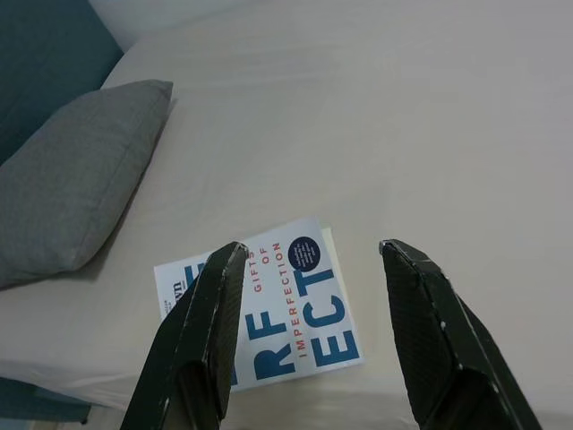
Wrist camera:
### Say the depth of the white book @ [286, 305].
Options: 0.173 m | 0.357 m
0.357 m

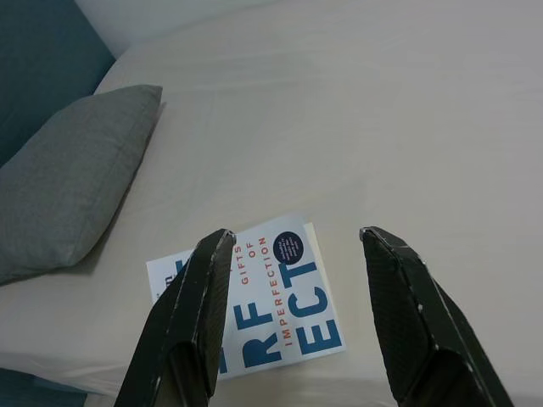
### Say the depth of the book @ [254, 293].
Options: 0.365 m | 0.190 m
0.365 m

